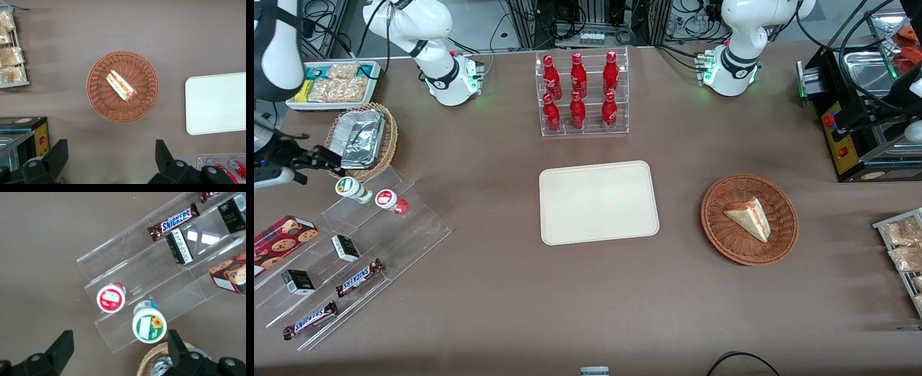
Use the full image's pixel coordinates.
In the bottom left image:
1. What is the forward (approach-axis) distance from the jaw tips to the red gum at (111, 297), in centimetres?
16.1 centimetres.
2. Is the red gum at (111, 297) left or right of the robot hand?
Left.
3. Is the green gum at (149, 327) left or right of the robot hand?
Right.
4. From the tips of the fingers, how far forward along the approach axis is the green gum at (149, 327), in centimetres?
9.6 centimetres.
